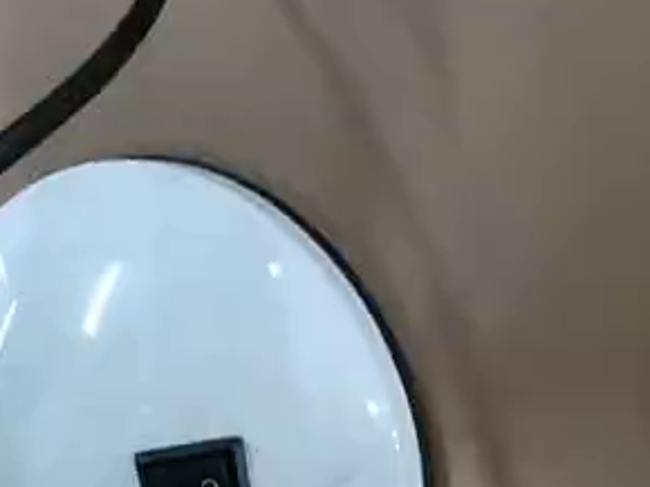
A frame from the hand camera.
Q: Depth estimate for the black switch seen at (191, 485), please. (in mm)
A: Maybe 177 millimeters.
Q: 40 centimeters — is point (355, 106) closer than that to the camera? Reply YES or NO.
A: YES
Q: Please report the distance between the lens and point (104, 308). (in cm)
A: I'd say 19.3 centimeters.
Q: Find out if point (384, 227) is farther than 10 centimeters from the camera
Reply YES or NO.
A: YES
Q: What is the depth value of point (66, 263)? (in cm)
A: Estimated at 19.9 centimeters.
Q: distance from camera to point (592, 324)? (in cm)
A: It's roughly 16.0 centimeters from the lens.
